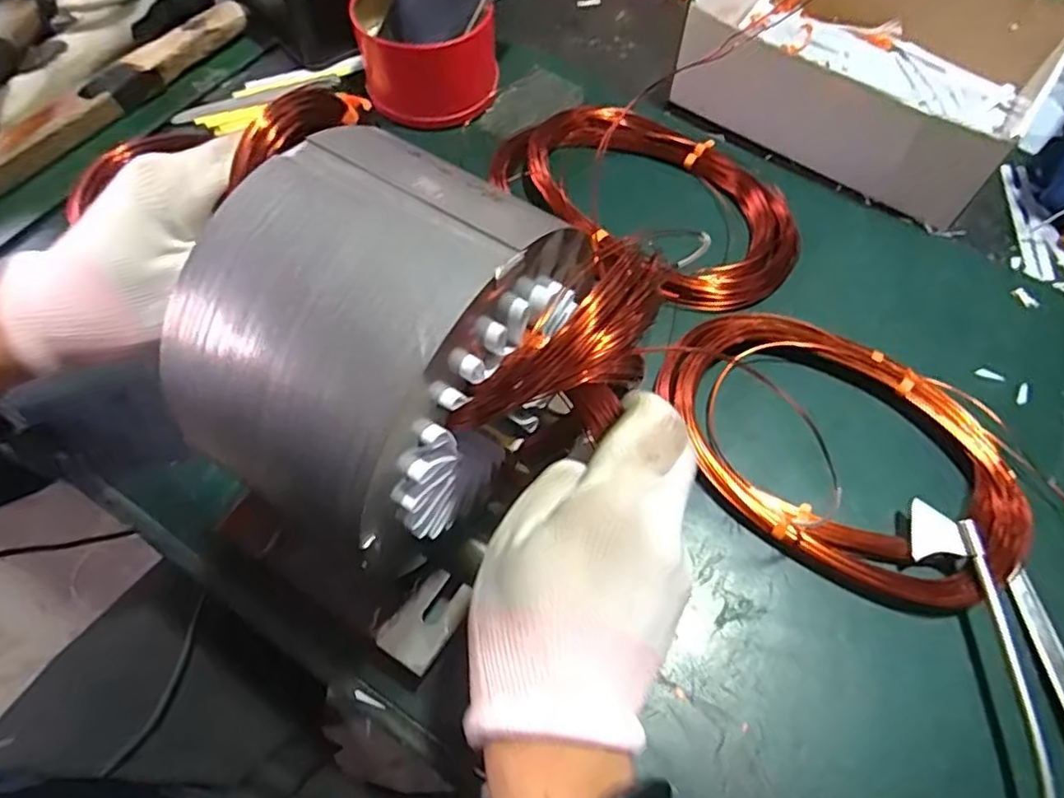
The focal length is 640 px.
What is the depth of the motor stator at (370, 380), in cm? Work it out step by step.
Endpoints: (452, 164), (279, 514)
Real size ≈ 14.7 cm
Size in the image = √((452 - 279)² + (514 - 164)²) = 390 px
Distance from the camera = focal length × real size / size in the image = 640 × 14.7 / 390 = 24.1 cm
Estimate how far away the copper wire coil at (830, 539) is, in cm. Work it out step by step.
Endpoints: (658, 369), (1028, 556)
Real size ≈ 24.0 cm
Size in the image = √((1028 - 658)² + (556 - 369)²) = 415 px
Distance from the camera = focal length × real size / size in the image = 640 × 24.0 / 415 = 37.0 cm
